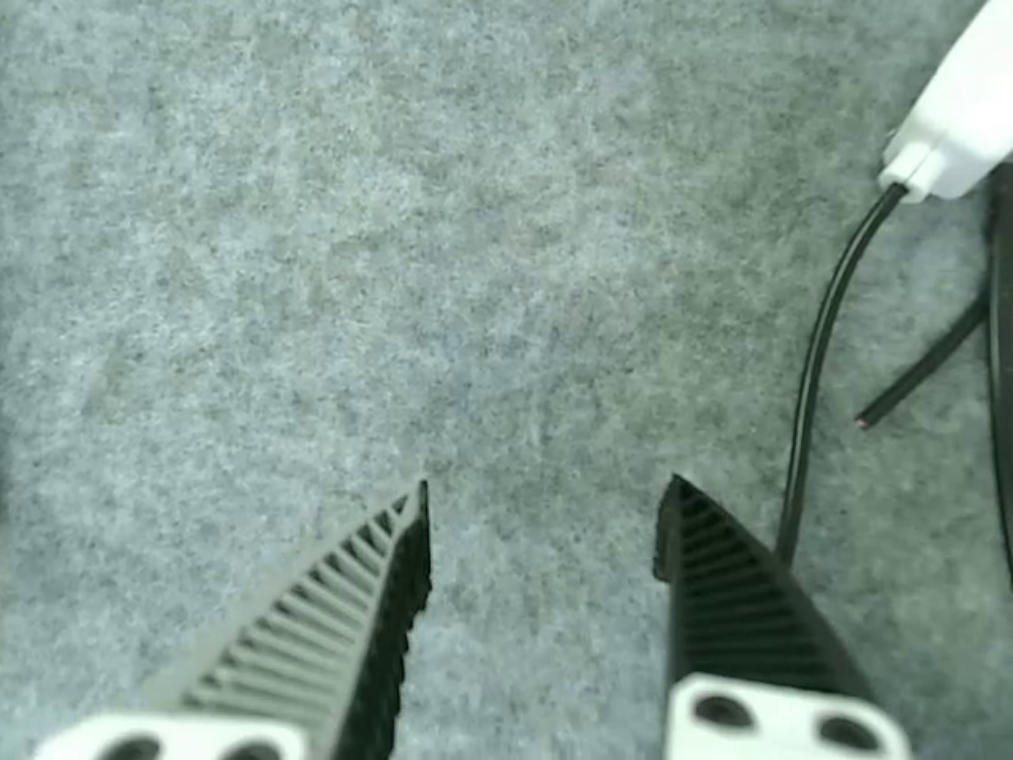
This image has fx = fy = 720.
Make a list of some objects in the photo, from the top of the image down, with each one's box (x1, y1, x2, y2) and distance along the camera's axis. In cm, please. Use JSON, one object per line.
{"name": "white power strip", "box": [880, 0, 1013, 203], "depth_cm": 12.8}
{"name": "black cable", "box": [776, 184, 907, 565], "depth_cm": 14.1}
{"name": "black cable", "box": [855, 291, 989, 429], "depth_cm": 14.3}

